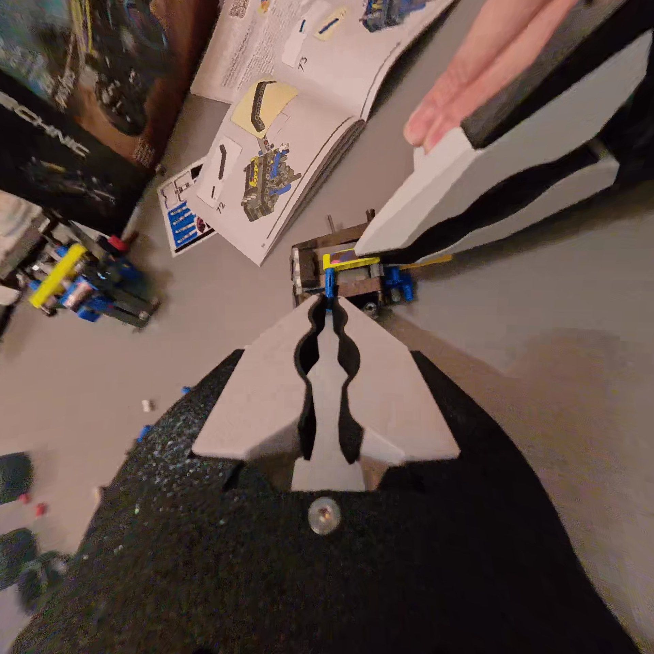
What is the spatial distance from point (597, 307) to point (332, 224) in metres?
0.16

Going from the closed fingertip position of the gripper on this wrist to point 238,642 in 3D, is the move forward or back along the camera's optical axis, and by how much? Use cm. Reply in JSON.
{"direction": "back", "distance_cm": 11.5}

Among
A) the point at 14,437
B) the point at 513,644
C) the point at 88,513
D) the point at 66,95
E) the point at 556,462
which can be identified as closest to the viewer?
the point at 513,644

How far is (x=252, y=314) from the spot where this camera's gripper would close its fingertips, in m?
0.09

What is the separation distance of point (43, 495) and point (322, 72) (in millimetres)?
444

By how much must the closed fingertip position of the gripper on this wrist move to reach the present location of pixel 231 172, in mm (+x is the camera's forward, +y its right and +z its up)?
(76, -80, 115)

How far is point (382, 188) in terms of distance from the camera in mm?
198

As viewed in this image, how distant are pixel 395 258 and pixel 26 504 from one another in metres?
0.40

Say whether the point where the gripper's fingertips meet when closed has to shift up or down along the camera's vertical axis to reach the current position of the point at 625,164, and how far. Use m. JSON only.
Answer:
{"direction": "up", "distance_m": 0.048}

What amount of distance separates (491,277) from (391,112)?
144 millimetres

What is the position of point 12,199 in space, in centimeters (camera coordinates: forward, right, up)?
(32.0, -36.7, 14.9)

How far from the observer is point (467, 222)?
0.13 m

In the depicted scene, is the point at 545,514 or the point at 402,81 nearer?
the point at 545,514

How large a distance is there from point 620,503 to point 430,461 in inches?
5.96

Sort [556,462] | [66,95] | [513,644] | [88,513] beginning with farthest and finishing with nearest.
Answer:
[88,513] > [66,95] > [556,462] > [513,644]

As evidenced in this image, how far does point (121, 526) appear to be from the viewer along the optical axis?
52mm

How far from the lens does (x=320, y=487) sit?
0.595 ft

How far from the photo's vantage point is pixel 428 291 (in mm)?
178

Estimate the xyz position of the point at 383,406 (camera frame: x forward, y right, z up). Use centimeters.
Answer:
(7.6, 1.6, -2.2)

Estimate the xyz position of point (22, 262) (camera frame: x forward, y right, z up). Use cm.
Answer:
(20.0, -22.2, 4.7)

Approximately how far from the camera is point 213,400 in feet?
0.25

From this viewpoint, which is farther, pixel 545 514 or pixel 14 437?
pixel 14 437

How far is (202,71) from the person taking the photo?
26.5 centimetres

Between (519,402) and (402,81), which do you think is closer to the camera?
(519,402)

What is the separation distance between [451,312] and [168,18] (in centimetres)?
34.1

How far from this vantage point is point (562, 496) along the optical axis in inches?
5.61

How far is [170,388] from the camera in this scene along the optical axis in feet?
0.75
